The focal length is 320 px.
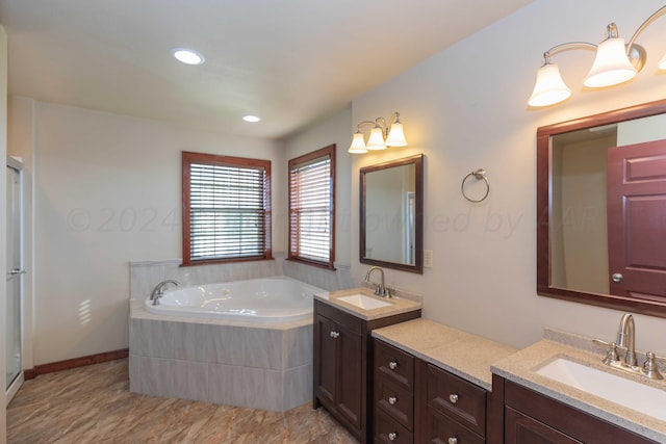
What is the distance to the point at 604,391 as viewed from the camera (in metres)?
1.24

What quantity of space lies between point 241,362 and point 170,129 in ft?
8.68

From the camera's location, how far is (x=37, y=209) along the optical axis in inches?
117

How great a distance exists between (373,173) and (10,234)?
3.02 meters

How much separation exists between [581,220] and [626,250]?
20 centimetres

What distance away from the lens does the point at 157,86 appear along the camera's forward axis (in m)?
2.57

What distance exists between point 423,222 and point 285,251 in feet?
8.21

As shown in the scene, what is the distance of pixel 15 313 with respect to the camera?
274 cm

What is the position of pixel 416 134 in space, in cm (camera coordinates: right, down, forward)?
(59, -62, 227)

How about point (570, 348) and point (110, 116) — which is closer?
point (570, 348)

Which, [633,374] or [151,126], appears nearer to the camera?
[633,374]

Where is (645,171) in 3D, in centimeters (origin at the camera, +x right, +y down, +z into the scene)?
(124, -20, 128)

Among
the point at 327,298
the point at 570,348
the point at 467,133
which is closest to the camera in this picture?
the point at 570,348

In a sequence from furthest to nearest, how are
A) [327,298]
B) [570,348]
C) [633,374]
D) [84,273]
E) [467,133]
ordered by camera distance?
1. [84,273]
2. [327,298]
3. [467,133]
4. [570,348]
5. [633,374]

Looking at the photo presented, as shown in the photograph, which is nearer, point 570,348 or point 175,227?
point 570,348

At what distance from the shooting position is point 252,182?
4188 millimetres

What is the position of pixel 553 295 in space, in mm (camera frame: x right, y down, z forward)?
(1048, 352, 1535)

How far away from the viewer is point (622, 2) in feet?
4.36

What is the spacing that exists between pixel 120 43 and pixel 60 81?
3.30 feet

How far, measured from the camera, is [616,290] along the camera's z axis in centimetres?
135

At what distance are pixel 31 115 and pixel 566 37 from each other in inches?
159

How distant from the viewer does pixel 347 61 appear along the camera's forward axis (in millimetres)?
2166

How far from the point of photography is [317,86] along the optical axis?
256 cm
